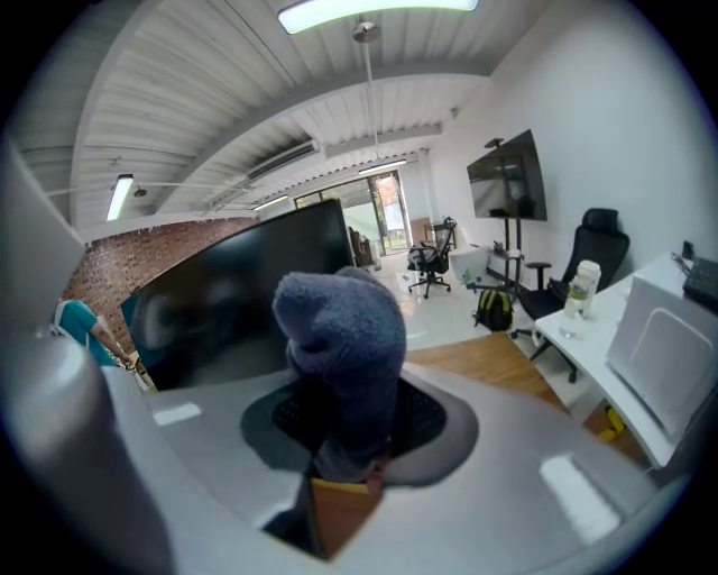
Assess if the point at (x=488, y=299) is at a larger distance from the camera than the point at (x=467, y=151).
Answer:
nope
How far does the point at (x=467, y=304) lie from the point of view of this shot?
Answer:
1.8 metres
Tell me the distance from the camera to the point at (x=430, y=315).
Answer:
1.8 metres
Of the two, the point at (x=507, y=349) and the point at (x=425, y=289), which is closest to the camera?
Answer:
the point at (x=507, y=349)
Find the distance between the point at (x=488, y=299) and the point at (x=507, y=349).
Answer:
1.2 metres
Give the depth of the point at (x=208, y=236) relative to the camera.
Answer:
2.9 metres
